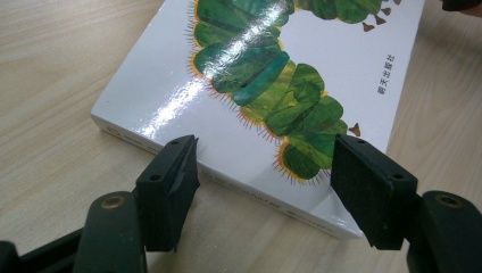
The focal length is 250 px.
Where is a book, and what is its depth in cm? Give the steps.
Position in the image: (263, 76)
Edge pixels: (132, 50), (392, 123)
Apparent size = √((392 - 132)² + (123 - 50)²) = 270 px
Actual size ≈ 12.7 cm
Depth = focal length · actual size / apparent size = 250 · 12.7 / 270 = 11.8 cm
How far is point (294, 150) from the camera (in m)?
0.10
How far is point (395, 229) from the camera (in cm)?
6.7
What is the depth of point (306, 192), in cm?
9.5
